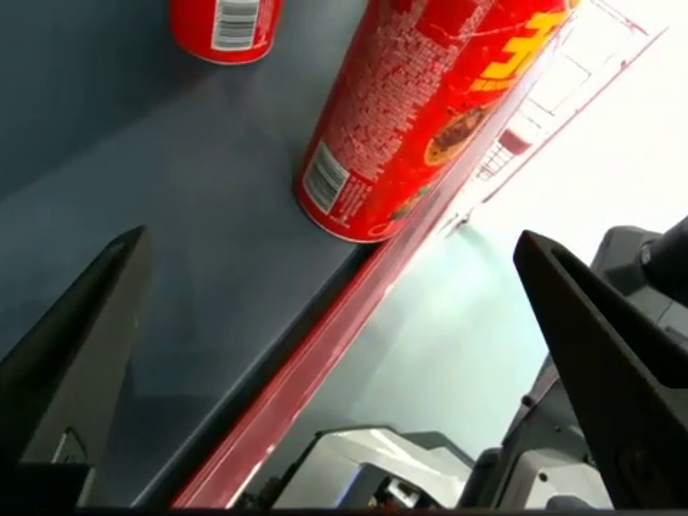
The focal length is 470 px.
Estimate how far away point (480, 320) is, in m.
1.43
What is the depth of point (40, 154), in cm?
22.8
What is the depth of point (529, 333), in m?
1.45
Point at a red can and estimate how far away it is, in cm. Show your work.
Pixel: (221, 27)
Edges: (172, 32), (273, 32)
Size in pixels = 273 - 172 = 101 px
True size ≈ 6.0 cm
Depth = focal length · true size / size in pixels = 470 · 6.0 / 101 = 27.9 cm
